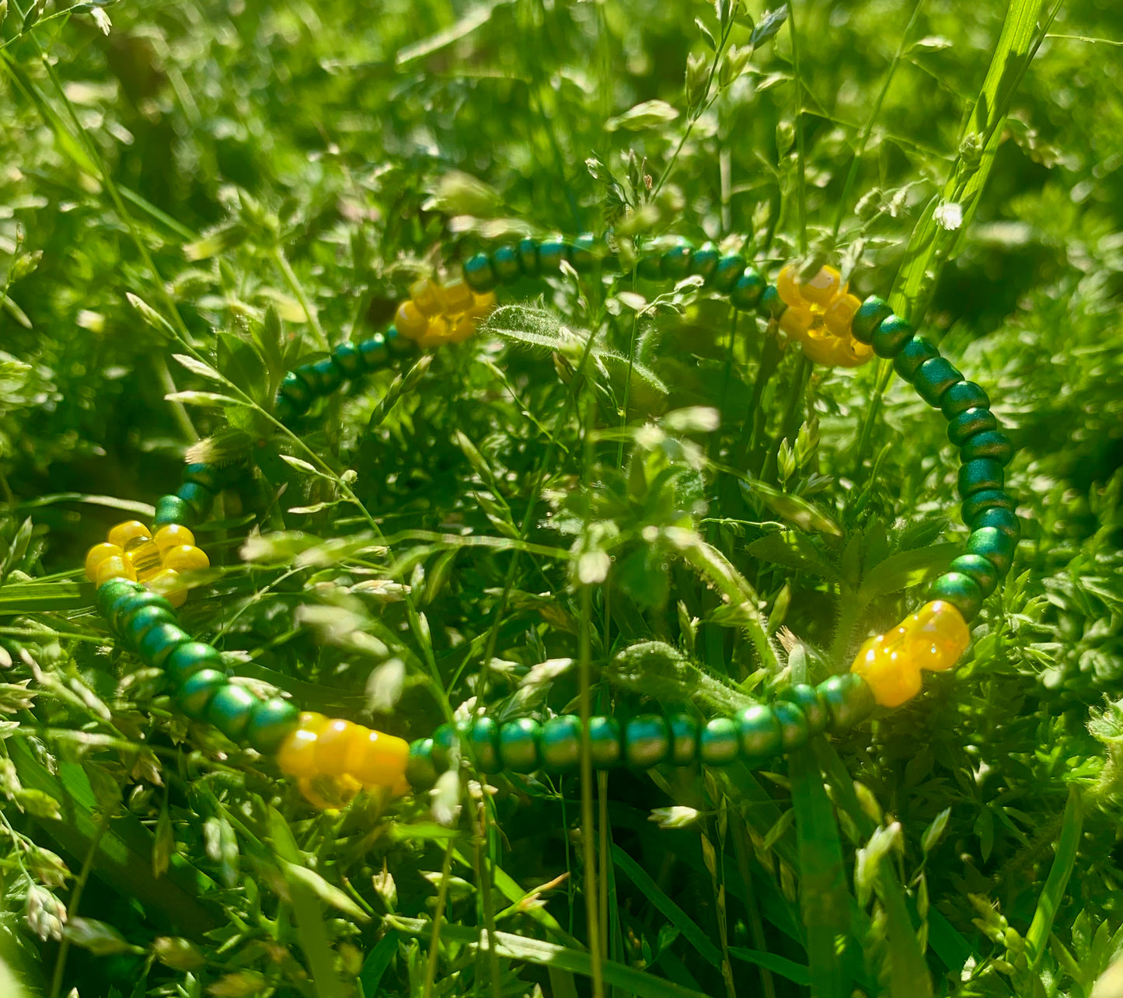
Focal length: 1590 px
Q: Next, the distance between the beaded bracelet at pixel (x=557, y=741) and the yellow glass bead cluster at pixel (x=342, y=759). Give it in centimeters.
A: 1.4 centimetres
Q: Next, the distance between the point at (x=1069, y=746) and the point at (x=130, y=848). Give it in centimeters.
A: 6.6 centimetres
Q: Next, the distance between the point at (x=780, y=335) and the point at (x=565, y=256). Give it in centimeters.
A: 2.0 centimetres
